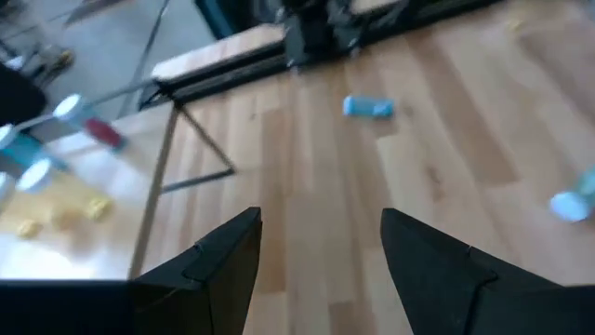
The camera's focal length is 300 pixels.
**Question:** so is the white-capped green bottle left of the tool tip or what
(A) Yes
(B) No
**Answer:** (B) No

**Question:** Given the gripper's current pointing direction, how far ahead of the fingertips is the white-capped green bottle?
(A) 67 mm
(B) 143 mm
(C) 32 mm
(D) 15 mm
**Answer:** (B) 143 mm

